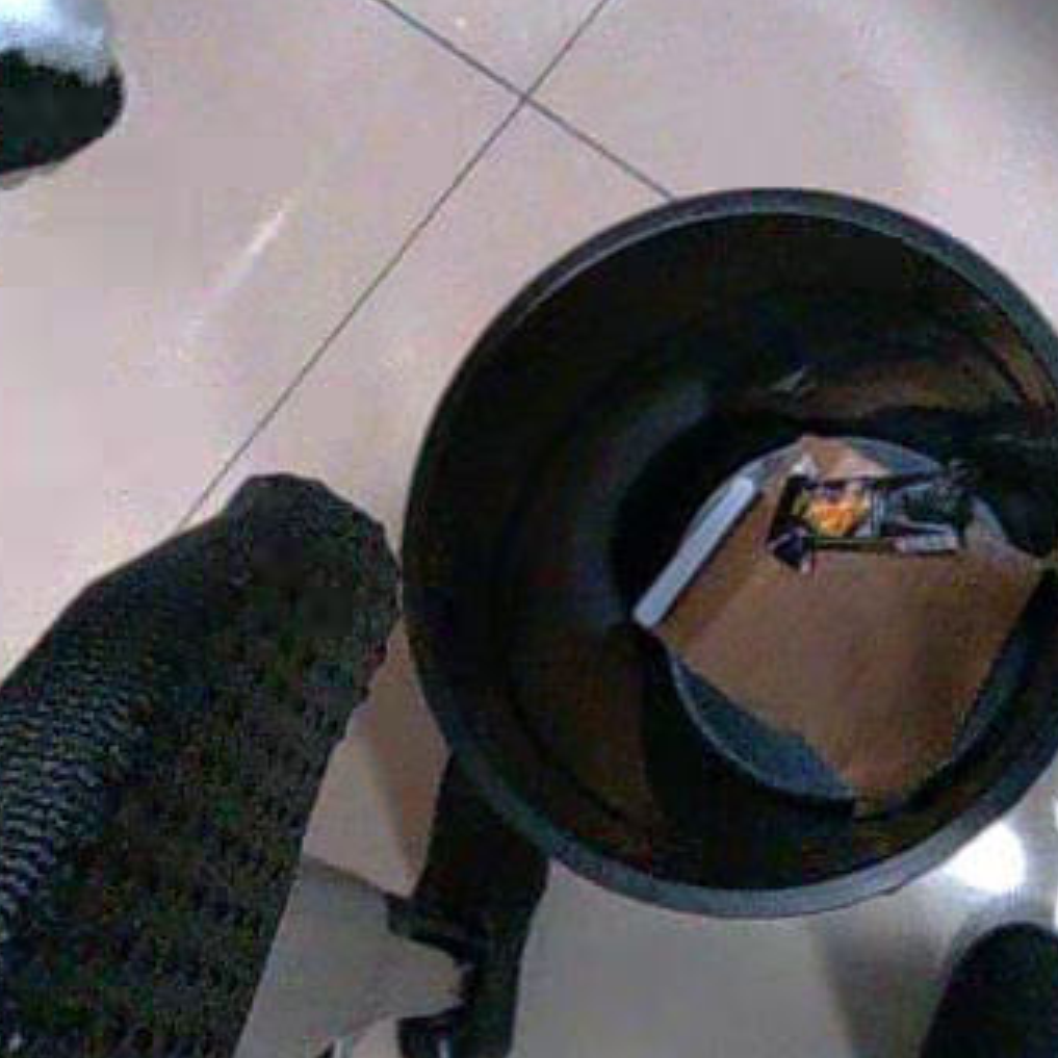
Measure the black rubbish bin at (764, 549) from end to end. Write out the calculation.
Real size ≈ 24.6 cm
Opposite edges: (503, 812), (1019, 295)
Size in the image = √((1019 − 503)² + (812 − 295)²) = 730 px
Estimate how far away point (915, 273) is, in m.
0.46
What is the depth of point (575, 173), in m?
0.75
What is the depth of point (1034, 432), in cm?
46.9
